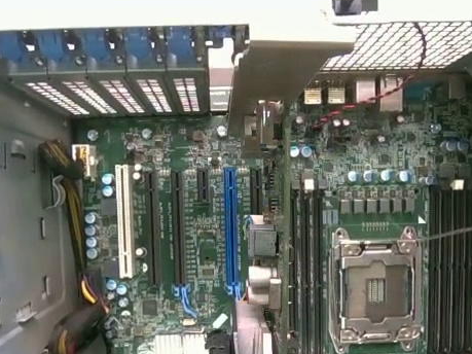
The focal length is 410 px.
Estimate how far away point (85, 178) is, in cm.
31.4
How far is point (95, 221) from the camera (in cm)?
31.5
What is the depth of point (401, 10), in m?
0.168
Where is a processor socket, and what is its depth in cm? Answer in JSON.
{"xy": [374, 287], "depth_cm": 32.5}
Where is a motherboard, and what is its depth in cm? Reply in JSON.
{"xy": [182, 200], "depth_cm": 31.7}
